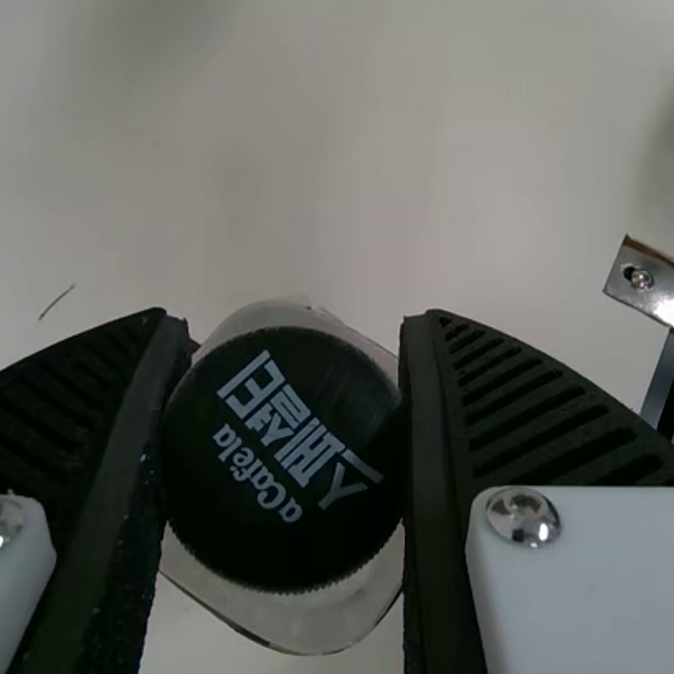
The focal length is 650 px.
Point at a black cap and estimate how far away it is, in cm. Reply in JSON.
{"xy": [283, 471], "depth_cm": 9.5}
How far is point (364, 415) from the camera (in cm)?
9.9
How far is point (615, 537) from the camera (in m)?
0.066
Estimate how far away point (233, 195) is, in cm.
34.3
